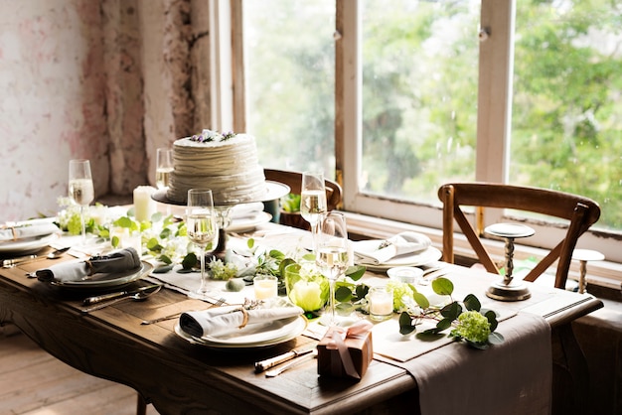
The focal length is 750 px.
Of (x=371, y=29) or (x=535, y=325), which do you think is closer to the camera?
(x=535, y=325)

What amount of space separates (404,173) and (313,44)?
0.72m

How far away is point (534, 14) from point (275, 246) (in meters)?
1.16

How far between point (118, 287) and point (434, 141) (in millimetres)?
1478

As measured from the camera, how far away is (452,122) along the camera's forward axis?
2762 millimetres

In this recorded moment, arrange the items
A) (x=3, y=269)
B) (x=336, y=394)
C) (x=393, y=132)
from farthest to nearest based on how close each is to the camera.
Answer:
(x=393, y=132), (x=3, y=269), (x=336, y=394)

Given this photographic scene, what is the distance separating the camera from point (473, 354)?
1384 mm

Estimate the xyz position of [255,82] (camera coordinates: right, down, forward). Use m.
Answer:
(-0.26, -0.59, 3.53)

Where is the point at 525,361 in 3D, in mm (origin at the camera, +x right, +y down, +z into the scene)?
(426, 307, 1490)

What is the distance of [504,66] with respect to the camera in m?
2.54

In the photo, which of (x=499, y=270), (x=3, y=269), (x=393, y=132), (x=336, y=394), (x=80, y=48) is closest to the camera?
(x=336, y=394)

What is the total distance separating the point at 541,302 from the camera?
1654 millimetres

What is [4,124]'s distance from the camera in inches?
136

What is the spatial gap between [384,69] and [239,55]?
0.86 metres

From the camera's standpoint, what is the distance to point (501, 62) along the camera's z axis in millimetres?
2543

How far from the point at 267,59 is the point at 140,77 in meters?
0.75

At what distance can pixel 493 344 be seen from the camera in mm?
1414

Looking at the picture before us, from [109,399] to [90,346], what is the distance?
122cm

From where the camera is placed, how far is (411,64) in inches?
113

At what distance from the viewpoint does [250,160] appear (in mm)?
1888

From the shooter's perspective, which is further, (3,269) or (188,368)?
(3,269)

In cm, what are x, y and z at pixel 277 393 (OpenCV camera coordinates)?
(-5, 30, 119)

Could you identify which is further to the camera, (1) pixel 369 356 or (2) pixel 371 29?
(2) pixel 371 29
